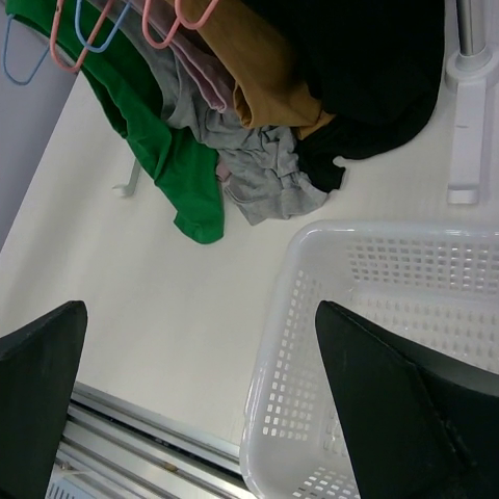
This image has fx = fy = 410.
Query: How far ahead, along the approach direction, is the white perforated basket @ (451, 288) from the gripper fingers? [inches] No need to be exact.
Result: approx. 6 inches
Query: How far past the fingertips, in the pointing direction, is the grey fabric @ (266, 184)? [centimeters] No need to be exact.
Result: approx. 35 centimeters
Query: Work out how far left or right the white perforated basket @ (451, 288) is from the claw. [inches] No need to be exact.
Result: right 10 inches
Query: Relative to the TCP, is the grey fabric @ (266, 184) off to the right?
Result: yes
